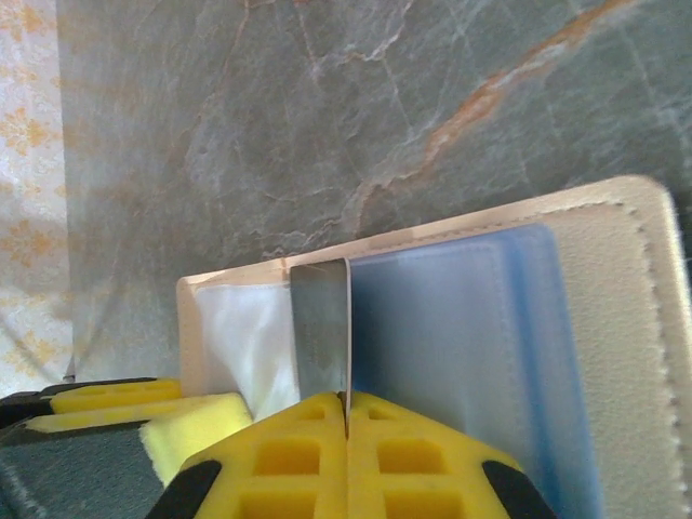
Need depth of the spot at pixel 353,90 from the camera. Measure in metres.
around 0.109 metres

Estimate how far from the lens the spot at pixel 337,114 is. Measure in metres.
around 0.114 metres

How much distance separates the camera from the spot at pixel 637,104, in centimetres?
around 6.3 centimetres

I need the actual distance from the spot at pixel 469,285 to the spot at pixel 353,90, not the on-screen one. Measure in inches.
around 2.4 inches

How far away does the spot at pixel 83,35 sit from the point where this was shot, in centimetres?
around 36.8 centimetres

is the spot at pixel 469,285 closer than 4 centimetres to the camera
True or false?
false

